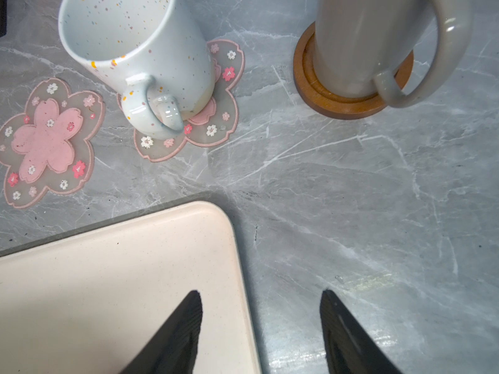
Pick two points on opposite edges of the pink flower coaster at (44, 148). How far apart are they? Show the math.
Physical size ≈ 15.0 cm
Opposite edges: (33, 204), (59, 79)
Apparent size = √((59 - 33)² + (204 - 79)²) = 128 px
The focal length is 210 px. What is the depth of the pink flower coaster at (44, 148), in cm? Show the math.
Distance from the camera = focal length · physical size / apparent size = 210 · 15.0 / 128 = 24.6 cm
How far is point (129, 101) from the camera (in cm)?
13.6
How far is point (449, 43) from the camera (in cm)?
9.9
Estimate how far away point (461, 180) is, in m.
0.177
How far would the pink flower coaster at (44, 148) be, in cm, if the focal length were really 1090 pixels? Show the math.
Distance from the camera = focal length · physical size / apparent size = 1090 · 15.0 / 128 = 127.7 cm
